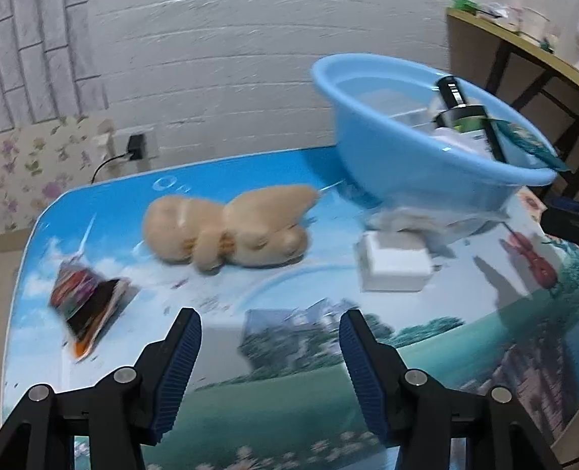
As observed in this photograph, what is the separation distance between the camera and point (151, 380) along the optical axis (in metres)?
0.070

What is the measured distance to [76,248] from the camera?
0.209 meters

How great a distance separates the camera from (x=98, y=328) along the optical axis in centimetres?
15.6

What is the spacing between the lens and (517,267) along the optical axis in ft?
0.763

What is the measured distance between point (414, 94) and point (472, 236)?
19.7cm

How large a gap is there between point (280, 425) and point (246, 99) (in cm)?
72.3

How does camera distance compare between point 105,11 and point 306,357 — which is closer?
point 306,357

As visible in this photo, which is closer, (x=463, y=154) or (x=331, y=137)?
(x=463, y=154)

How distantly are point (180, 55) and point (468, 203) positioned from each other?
2.133 feet

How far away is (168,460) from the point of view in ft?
0.392

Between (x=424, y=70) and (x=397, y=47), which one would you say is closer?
(x=424, y=70)

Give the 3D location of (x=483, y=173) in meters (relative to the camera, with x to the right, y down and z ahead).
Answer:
(0.121, -0.038, 0.162)

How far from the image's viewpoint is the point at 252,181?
28.0 cm

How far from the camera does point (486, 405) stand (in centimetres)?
6.0

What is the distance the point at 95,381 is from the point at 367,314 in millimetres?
177

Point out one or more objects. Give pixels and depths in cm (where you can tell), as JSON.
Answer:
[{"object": "clear plastic wrapper", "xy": [413, 221]}, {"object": "side table", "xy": [570, 69]}, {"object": "blue basin", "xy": [373, 150], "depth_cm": 22.0}, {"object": "white box", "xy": [393, 263], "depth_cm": 19.1}, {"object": "dark snack packet", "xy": [88, 306], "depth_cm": 15.1}, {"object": "tan plush toy", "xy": [226, 228], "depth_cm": 18.4}]

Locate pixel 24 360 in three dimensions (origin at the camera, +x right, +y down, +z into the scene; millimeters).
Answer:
(-176, 86, 138)

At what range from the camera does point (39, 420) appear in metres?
0.045
